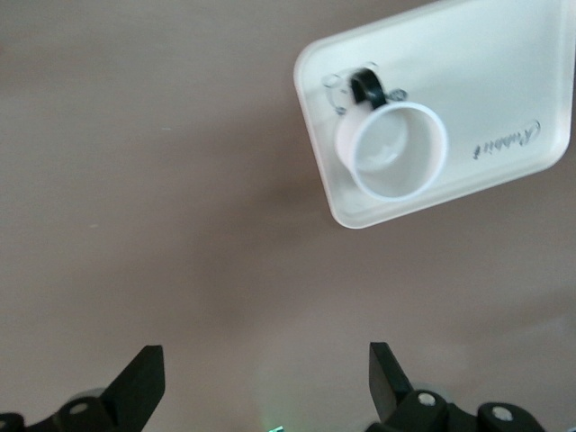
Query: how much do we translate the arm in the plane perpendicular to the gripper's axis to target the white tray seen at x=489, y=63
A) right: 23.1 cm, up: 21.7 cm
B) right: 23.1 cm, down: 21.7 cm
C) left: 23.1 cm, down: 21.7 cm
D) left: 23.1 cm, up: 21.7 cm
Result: A) right: 23.1 cm, up: 21.7 cm
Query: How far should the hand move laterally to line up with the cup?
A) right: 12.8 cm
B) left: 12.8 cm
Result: A) right: 12.8 cm
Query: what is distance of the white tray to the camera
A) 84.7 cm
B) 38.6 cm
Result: B) 38.6 cm
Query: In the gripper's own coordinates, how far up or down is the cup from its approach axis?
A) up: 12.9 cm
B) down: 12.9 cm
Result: A) up: 12.9 cm
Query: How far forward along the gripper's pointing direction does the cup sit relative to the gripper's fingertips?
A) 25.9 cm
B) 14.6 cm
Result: A) 25.9 cm
